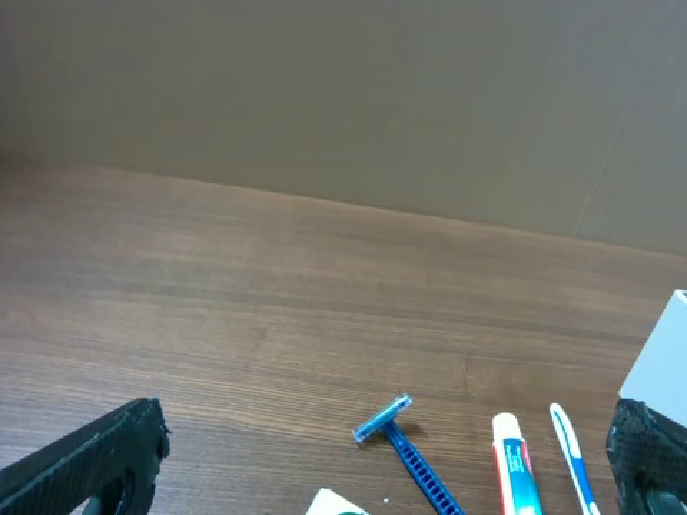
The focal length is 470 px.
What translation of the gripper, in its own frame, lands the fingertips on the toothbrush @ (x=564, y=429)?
right: 12.0 cm, down: 17.2 cm and forward: 16.2 cm
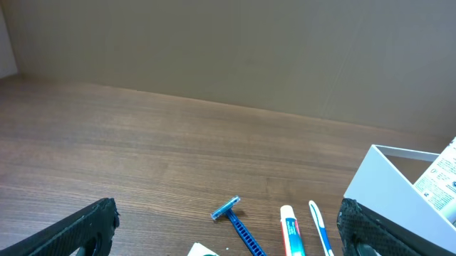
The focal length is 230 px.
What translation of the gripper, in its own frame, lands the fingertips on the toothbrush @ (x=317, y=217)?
right: 12.0 cm, down: 17.3 cm and forward: 15.6 cm
